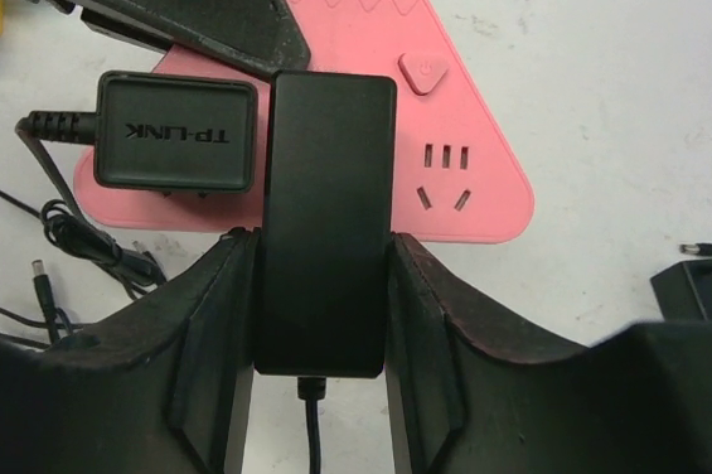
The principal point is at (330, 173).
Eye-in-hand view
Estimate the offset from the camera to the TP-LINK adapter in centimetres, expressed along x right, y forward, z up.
-3.5, 12.3, 0.9
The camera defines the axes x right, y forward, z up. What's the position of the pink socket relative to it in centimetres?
4.2, 18.2, 1.6
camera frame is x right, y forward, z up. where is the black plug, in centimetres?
-0.1, 12.4, -0.6
